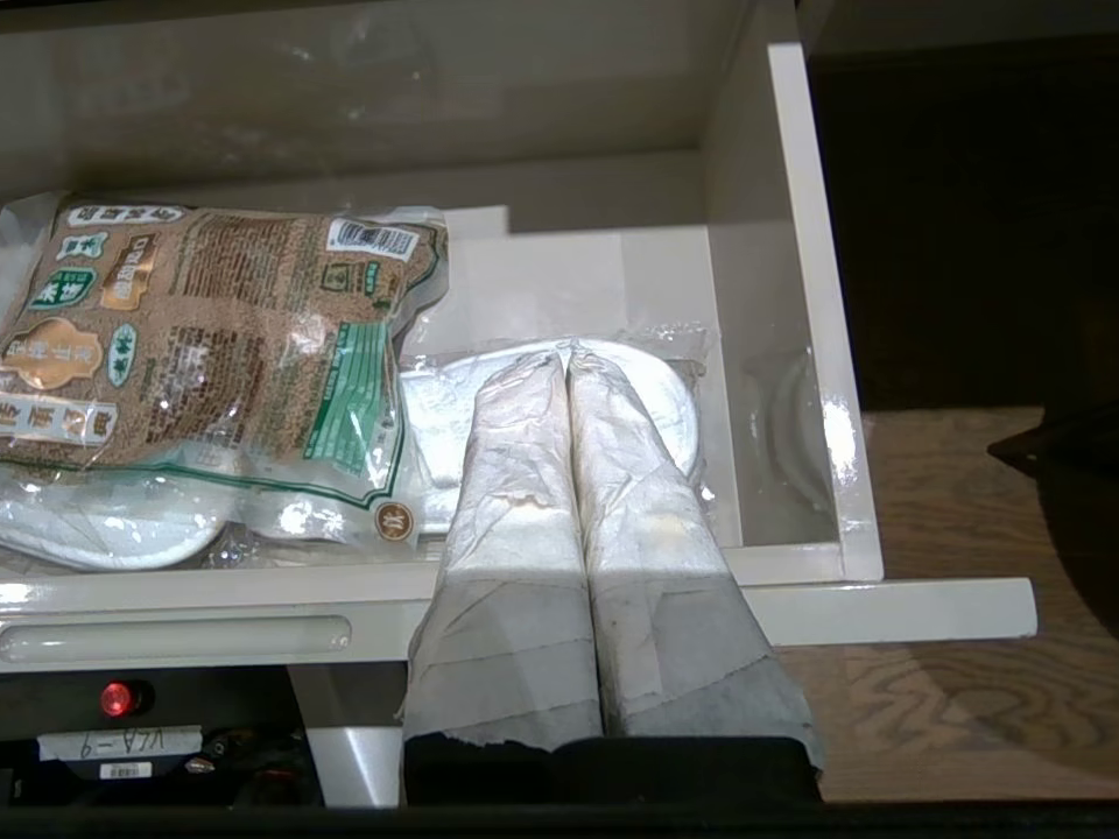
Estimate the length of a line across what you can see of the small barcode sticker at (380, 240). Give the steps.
Real span ≈ 5.5 cm
Edge pixels: (329, 233), (415, 246)
Span in the image = sqrt((415 - 329)^2 + (246 - 233)^2) = 87 px
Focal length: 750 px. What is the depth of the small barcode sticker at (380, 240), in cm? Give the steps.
Distance from the camera = focal length * real span / span in the image = 750 * 5.5 / 87 = 47.4 cm
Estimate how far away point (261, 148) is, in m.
0.486
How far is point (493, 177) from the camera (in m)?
0.518
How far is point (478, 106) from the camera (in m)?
0.449
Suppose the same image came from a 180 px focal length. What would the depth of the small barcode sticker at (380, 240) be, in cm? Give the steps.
Distance from the camera = focal length * real span / span in the image = 180 * 5.5 / 87 = 11.4 cm
